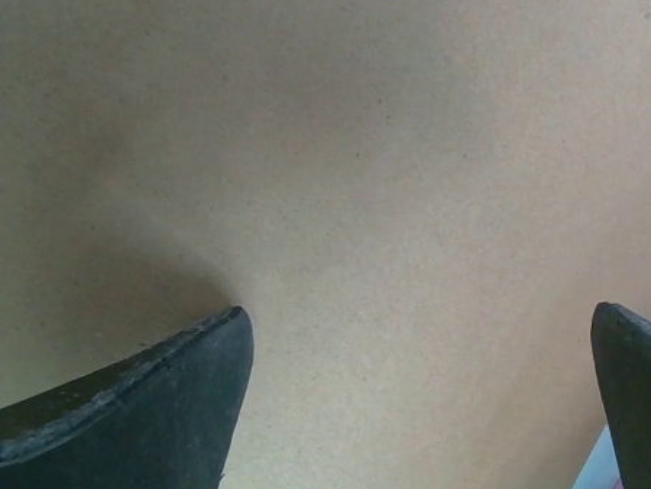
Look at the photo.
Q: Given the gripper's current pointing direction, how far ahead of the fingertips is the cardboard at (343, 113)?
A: about 4.4 centimeters
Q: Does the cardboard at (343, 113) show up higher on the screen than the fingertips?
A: yes
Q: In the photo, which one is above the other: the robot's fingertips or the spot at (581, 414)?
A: the robot's fingertips
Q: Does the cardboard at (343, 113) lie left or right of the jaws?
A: left
